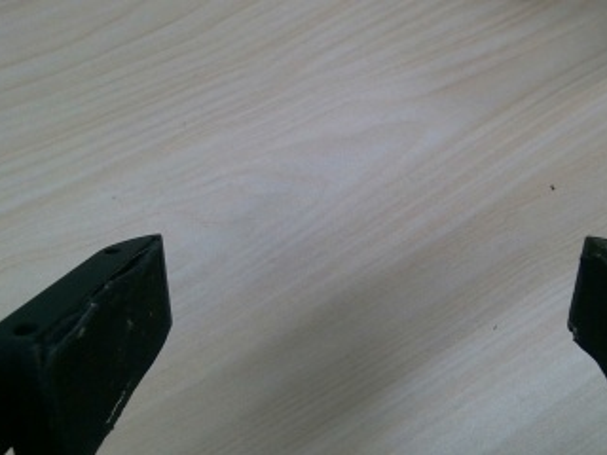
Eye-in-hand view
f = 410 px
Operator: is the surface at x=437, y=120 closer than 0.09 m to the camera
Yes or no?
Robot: No
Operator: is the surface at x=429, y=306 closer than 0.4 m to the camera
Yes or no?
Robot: Yes
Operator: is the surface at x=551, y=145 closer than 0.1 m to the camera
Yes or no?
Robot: No
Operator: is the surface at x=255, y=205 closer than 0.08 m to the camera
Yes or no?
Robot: No
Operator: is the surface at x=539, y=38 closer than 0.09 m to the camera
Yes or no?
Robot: No
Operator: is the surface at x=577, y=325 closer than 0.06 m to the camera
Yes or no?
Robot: No
